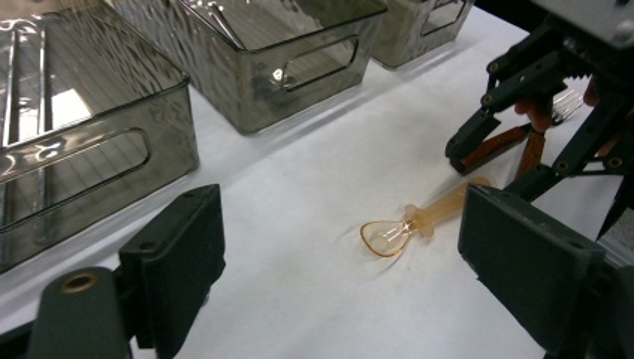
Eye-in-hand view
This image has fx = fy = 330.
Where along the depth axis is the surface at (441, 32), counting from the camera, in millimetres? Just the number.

384

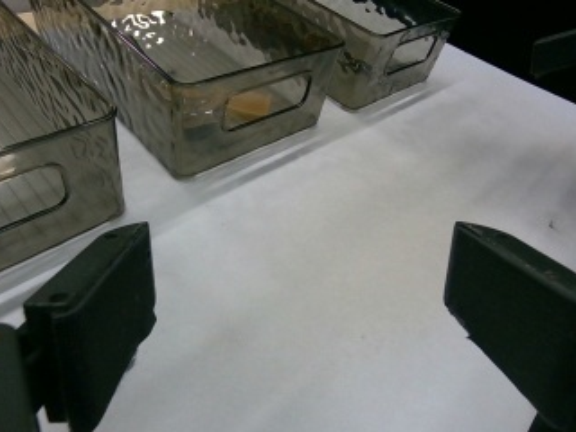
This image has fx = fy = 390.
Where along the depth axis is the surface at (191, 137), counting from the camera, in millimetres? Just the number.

252

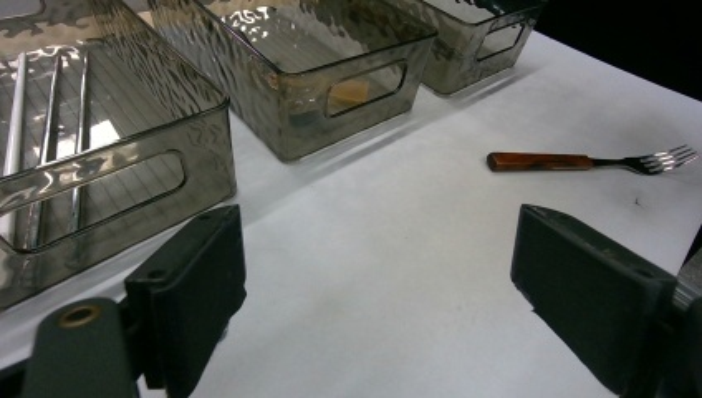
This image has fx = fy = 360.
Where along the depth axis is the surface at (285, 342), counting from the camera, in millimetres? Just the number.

190

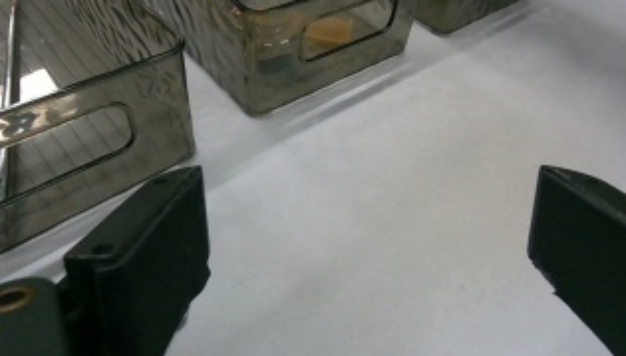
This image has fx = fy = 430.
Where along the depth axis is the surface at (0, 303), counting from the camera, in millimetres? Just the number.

66

